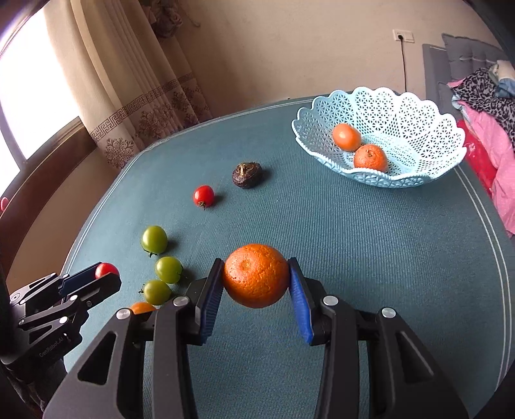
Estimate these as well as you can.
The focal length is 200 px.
Prompt: To bring the camera into contact with one of the dark fruit at (x=247, y=175) or the orange at (x=256, y=275), which needs more travel?
Response: The dark fruit.

Prompt: Using a depth slice that isolates whichever of the dark fruit at (x=247, y=175) and the orange at (x=256, y=275) is nearer, would the slice contain the orange at (x=256, y=275)?
Response: Yes.

